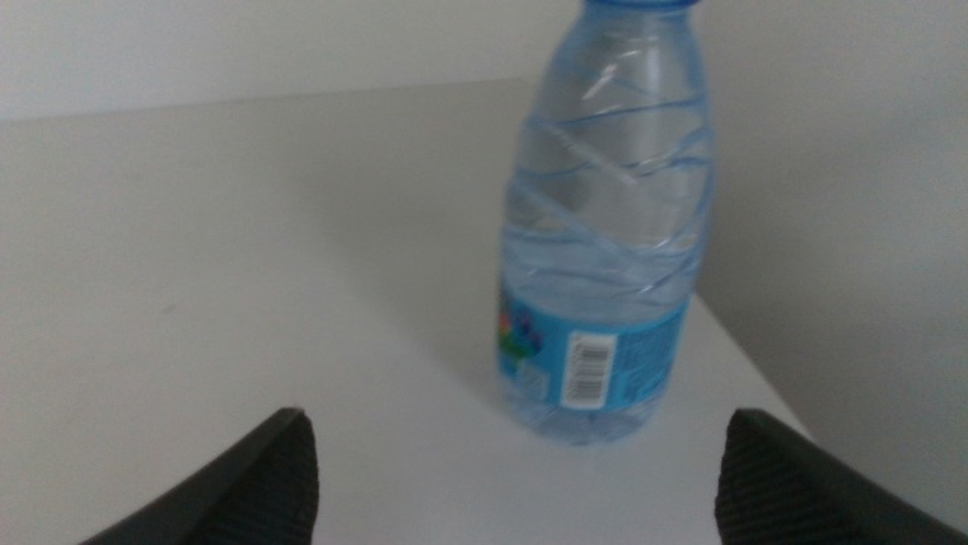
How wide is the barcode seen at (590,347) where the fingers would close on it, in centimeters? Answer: 1.4 cm.
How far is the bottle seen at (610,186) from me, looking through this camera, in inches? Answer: 7.6 in.
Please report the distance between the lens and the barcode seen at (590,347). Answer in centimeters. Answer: 21.7 cm.
